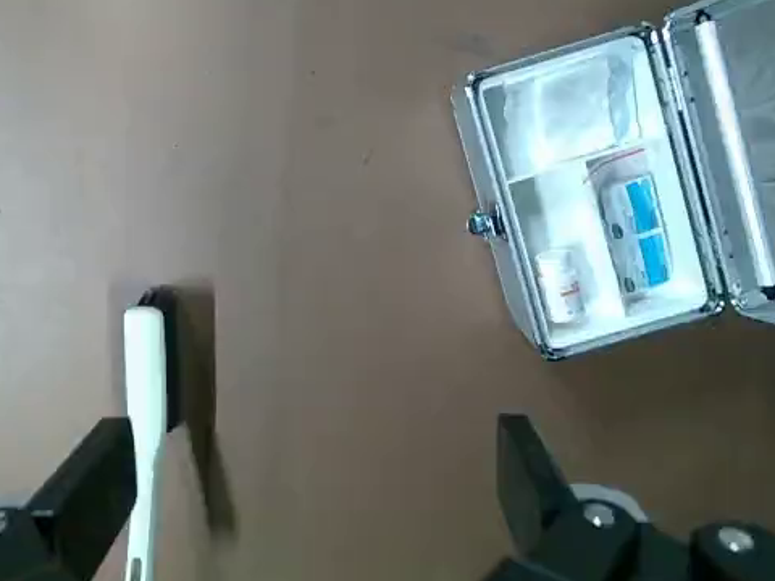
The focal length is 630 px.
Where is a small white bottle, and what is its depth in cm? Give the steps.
Position in the image: (559, 281)
Edge pixels: (552, 249), (567, 321)
Size in the image = sqrt((567 - 552)**2 + (321 - 249)**2) = 74 px
Actual size ~ 6.2 cm
Distance from the camera = focal length * actual size / size in the image = 630 * 6.2 / 74 = 52.8 cm
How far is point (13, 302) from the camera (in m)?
0.647
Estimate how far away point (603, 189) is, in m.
0.529
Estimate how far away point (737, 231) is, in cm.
49.8
